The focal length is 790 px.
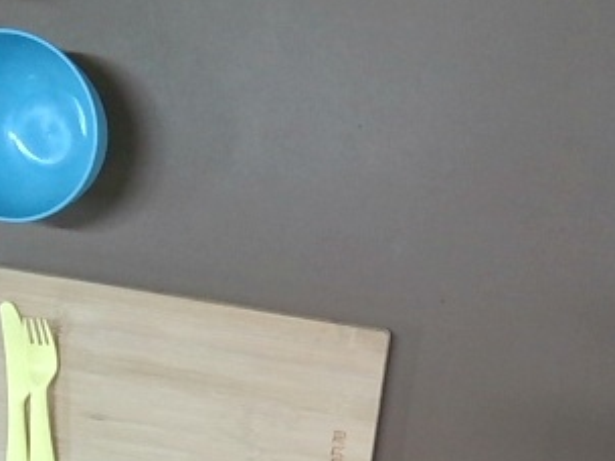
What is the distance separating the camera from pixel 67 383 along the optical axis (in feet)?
2.157

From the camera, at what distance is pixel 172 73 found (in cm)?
63.6

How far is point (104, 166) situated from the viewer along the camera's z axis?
651 mm

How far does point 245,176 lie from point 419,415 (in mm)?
229

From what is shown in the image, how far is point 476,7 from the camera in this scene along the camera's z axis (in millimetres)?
583

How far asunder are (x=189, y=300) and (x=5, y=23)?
0.252 m

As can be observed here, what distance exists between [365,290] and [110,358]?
21.1cm

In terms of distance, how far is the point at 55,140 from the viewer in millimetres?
643

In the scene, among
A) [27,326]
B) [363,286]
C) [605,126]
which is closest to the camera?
[605,126]

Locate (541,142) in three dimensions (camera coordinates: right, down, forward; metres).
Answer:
(0.174, -0.066, 0.576)

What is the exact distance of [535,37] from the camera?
57.4 centimetres

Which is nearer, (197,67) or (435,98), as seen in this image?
(435,98)

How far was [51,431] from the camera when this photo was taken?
661 mm

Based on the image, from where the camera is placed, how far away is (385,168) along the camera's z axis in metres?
0.602

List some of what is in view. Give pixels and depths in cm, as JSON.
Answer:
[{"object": "wooden cutting board", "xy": [199, 433], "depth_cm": 63.5}]

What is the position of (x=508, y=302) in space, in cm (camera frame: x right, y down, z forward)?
(15.4, 5.4, 58.5)

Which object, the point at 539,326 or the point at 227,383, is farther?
the point at 227,383

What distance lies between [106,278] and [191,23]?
0.680 ft
